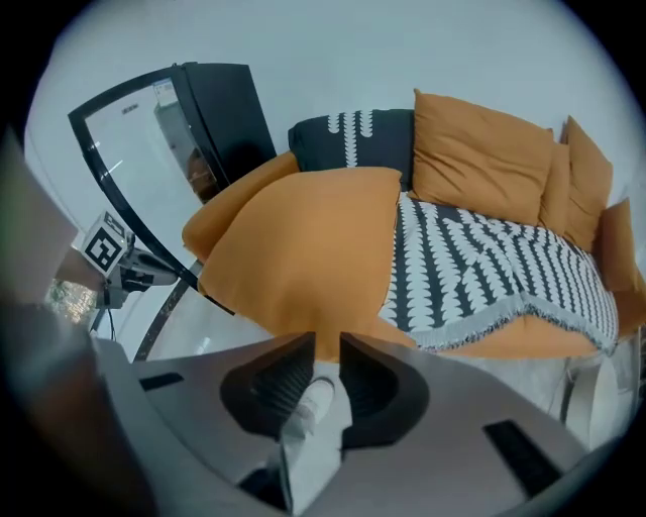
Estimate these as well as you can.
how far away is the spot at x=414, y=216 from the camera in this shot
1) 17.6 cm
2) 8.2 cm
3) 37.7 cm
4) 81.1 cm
3
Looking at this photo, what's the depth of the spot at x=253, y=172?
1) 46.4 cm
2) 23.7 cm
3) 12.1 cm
1
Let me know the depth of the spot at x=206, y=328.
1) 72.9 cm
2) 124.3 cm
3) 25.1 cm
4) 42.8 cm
1
